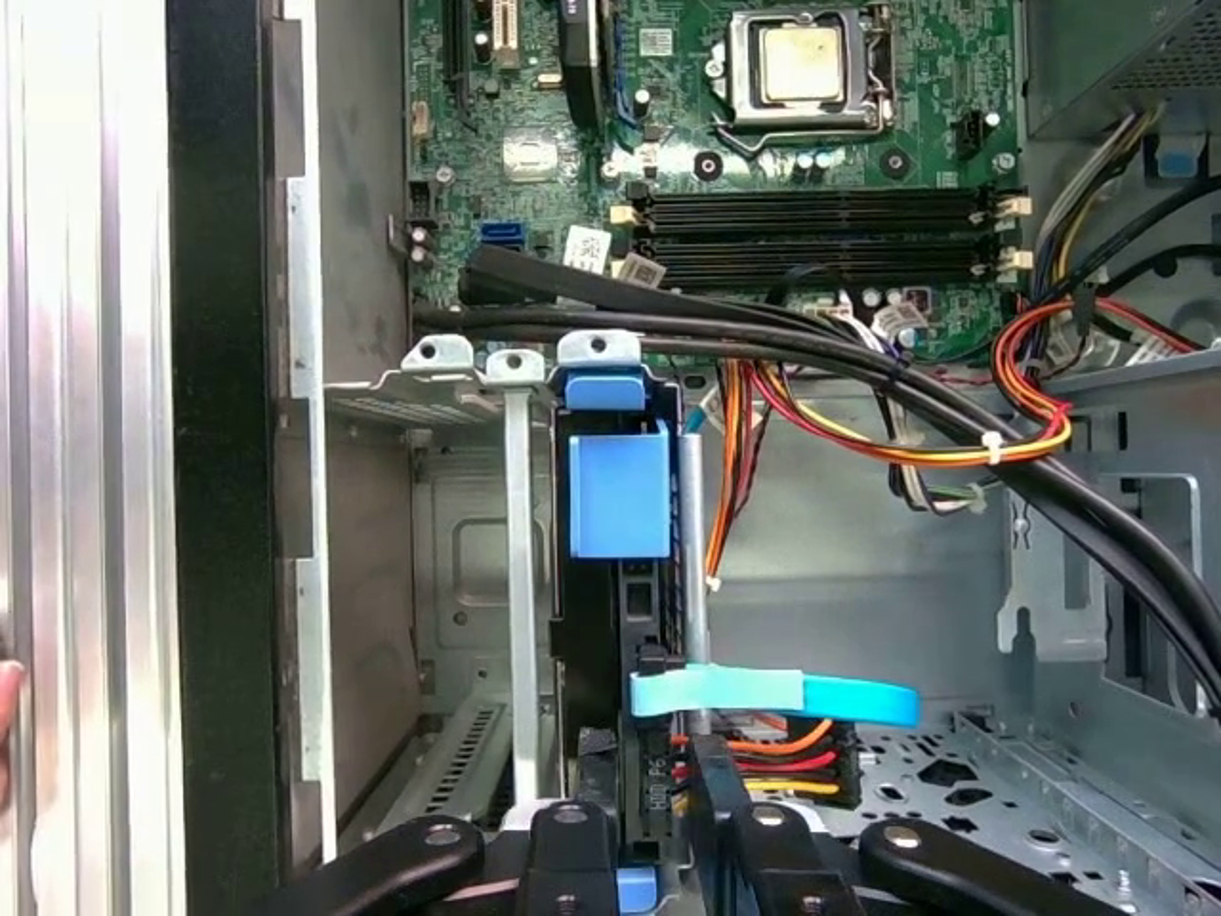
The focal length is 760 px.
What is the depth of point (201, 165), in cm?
14.3
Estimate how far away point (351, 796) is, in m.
0.214
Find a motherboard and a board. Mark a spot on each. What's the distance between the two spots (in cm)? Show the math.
Motherboard: pixel (701, 147), depth ≈ 30.2 cm
Board: pixel (956, 52), depth ≈ 30.2 cm
Gap across the image ≈ 11.1 cm
Depth gap = 30.2 - 30.2 = 0.0 cm
Straight-line distance = √(gap across the image² + depth gap²) = √(11.1² + 0.0²) = 11.1 cm
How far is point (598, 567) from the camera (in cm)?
16.3
